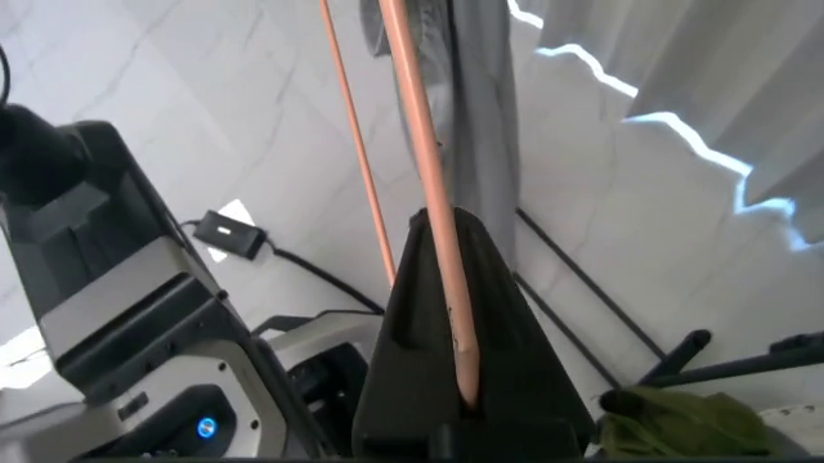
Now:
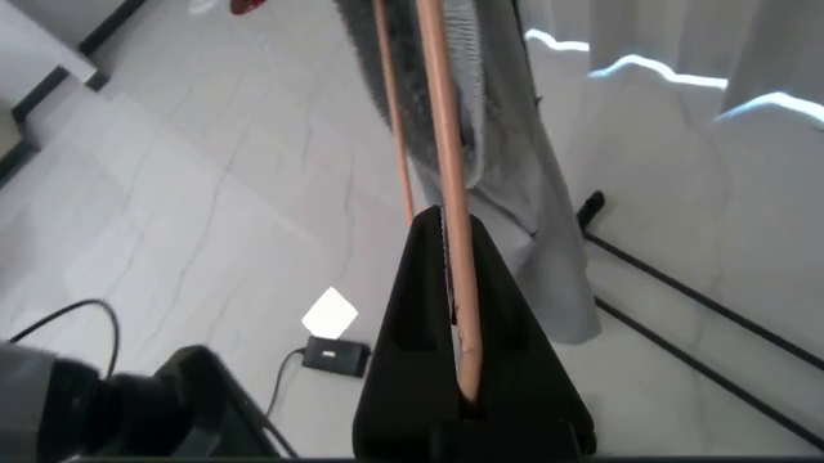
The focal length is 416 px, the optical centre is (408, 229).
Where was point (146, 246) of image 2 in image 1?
[35, 79]
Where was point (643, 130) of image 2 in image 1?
[564, 112]
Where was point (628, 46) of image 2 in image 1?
[574, 36]
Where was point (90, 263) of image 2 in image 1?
out of view
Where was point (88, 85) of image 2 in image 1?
out of view
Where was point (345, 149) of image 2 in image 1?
[292, 45]
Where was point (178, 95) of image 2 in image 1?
out of view
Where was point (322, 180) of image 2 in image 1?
[259, 68]
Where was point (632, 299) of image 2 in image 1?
[512, 246]
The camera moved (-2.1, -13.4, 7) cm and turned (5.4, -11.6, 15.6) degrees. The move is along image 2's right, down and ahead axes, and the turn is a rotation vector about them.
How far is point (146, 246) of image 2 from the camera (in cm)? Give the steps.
Same point in image 1: (35, 79)
Lens distortion: small
Without the rotation = (35, 79) rotated by (-5.4, 11.6, -15.6) degrees = (153, 217)
Shift in y = 217 − 246 = -29 px
Pixels from centre = 217 − 229 = -12 px
Depth = (focal length × move down − pixels from centre × move ahead) / shift = (416 × (-13.4) − (-12) × 7) / (-29) = (-5574.4 − (-84)) / (-29) = -5490.4 / (-29) = 189.3 cm
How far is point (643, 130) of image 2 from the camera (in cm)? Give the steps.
Same point in image 1: (564, 112)
Lens distortion: small
Without the rotation = (564, 112) rotated by (-5.4, 11.6, -15.6) degrees = (626, 93)
Shift in y = 93 − 130 = -37 px
Pixels from centre = 93 − 229 = -136 px
Depth = (focal length × move down − pixels from centre × move ahead) / shift = (416 × (-13.4) − (-136) × 7) / (-37) = (-5574.4 − (-952)) / (-37) = -4622.4 / (-37) = 124.9 cm
